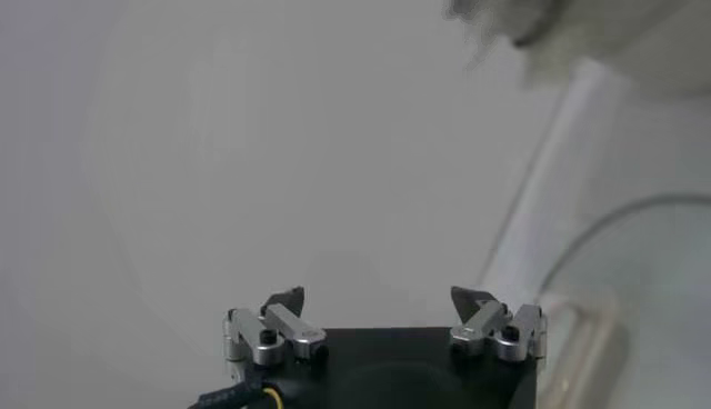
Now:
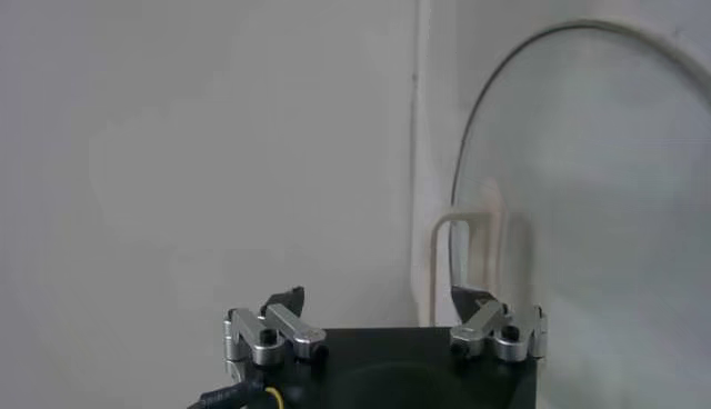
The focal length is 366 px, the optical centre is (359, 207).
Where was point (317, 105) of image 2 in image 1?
[439, 157]
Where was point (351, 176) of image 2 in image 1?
[442, 227]
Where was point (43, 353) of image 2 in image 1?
[129, 264]
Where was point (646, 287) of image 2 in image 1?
out of view
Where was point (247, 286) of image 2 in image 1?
[313, 281]
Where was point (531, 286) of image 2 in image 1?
[613, 387]
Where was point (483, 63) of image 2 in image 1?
[622, 191]
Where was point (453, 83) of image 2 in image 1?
[579, 192]
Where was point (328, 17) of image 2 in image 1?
[479, 91]
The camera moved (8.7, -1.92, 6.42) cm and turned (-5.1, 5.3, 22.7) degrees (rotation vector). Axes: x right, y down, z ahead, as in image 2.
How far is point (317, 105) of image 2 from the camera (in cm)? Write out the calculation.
Same point in image 1: (439, 157)
Lens distortion: small
Corrected for the turn = (439, 157) rotated by (5.1, -5.3, -22.7) degrees = (374, 104)
Disparity in x = 374 - 317 = 57 px
Pixels from centre = 374 - 359 = 15 px
Depth = (focal length * move right - pixels from centre * move ahead) / disparity = (366 * 8.7 - 15 * 6.42) / 57 = (3184.2 - 96.3) / 57 = 3087.9 / 57 = 54.2 cm
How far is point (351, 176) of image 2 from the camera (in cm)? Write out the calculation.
Same point in image 1: (442, 227)
Lens distortion: small
Corrected for the turn = (442, 227) rotated by (5.1, -5.3, -22.7) degrees = (403, 169)
Disparity in x = 403 - 351 = 52 px
Pixels from centre = 403 - 359 = 44 px
Depth = (focal length * move right - pixels from centre * move ahead) / disparity = (366 * 8.7 - 44 * 6.42) / 52 = (3184.2 - 282.48) / 52 = 2901.72 / 52 = 55.8 cm
